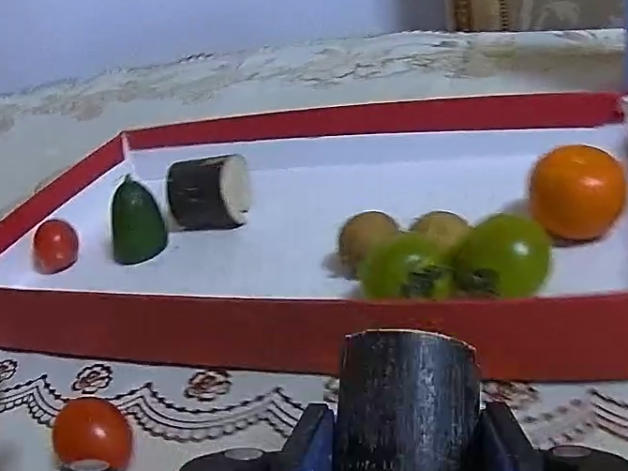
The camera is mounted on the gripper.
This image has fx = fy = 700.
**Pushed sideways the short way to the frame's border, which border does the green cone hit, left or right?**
left

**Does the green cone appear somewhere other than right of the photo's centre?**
yes

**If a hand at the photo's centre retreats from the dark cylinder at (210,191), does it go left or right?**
right

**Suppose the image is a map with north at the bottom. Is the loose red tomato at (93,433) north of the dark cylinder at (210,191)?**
yes

